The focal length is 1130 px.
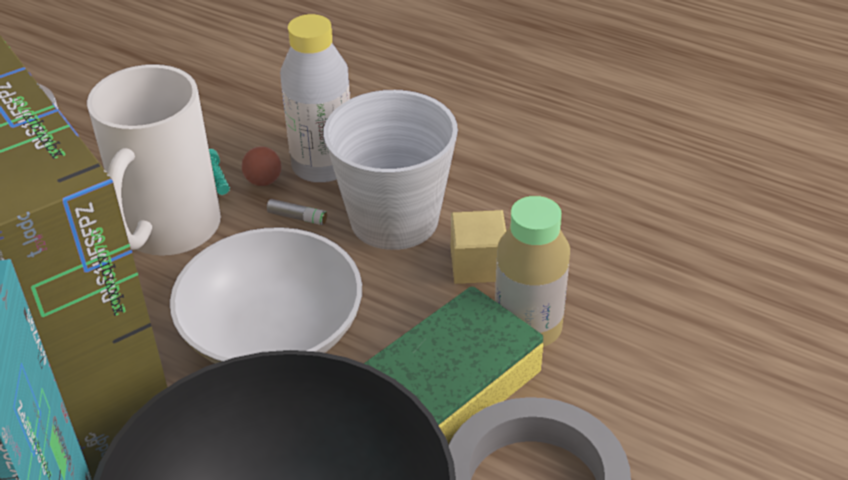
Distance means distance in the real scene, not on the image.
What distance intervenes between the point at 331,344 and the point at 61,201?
0.719 feet

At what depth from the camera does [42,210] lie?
1.725 feet

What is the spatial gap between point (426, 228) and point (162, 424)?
0.257 meters

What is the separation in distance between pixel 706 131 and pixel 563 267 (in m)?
0.267

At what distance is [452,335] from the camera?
2.282ft

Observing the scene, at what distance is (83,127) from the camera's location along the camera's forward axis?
35.88 inches

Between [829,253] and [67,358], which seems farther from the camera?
[829,253]

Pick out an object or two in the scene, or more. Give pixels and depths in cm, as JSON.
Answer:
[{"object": "sponge", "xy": [463, 358], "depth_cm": 68.2}, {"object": "bottle", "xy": [312, 94], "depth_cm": 80.1}]

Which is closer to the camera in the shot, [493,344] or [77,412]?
[77,412]

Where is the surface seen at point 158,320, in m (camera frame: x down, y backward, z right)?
(0.054, -0.755, -0.178)

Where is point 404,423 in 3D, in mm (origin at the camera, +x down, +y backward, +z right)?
(101, -618, -11)

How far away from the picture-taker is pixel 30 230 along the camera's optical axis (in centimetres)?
52.8

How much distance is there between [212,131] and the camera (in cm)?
90.5

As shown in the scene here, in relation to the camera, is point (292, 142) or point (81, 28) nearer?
point (292, 142)

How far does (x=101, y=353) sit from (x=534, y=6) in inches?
22.95

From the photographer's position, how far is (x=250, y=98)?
937mm

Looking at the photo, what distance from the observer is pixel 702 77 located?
0.950 m

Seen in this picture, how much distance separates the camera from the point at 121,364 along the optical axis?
613 mm
